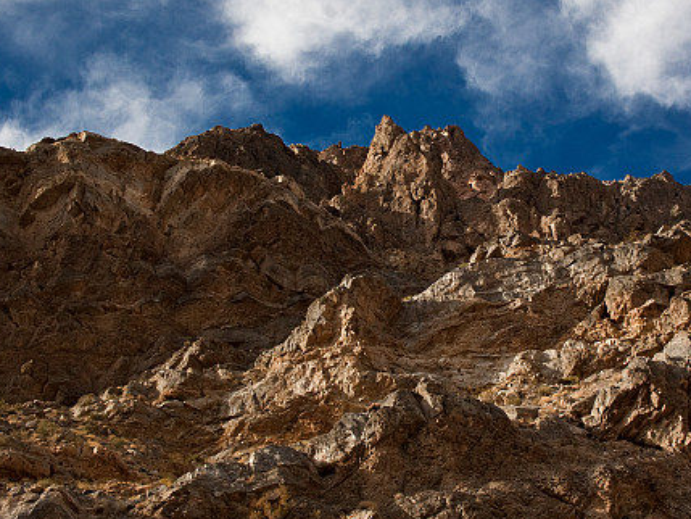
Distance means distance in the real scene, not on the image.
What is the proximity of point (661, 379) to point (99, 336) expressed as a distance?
23699 mm

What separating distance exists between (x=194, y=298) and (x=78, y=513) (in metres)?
19.0

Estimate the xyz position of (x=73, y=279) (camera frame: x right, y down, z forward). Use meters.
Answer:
(-11.51, 0.80, 37.34)

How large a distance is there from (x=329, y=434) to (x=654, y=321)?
586 inches

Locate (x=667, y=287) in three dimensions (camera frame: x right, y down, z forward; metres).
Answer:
(12.89, 1.18, 31.46)

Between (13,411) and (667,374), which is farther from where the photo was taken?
(13,411)

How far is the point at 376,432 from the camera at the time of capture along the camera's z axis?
802 inches

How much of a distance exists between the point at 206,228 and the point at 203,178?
2726 mm

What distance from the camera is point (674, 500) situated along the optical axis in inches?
748

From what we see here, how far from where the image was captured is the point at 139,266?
127 feet

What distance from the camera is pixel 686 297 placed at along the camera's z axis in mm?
29757

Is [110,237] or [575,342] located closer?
[575,342]

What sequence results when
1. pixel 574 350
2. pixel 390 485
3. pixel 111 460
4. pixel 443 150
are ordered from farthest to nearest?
pixel 443 150
pixel 574 350
pixel 111 460
pixel 390 485

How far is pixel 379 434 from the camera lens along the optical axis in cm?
2027

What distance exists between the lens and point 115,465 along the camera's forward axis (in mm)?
24884

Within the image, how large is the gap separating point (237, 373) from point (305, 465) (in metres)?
12.9

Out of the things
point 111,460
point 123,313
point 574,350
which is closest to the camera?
point 111,460

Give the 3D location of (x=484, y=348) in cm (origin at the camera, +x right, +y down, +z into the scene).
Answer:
(573, 370, 3353)

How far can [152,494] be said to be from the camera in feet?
67.8

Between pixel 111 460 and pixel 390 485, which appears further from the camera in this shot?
pixel 111 460

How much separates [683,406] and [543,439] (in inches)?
166

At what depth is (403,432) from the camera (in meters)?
20.3

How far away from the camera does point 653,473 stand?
19.7 metres
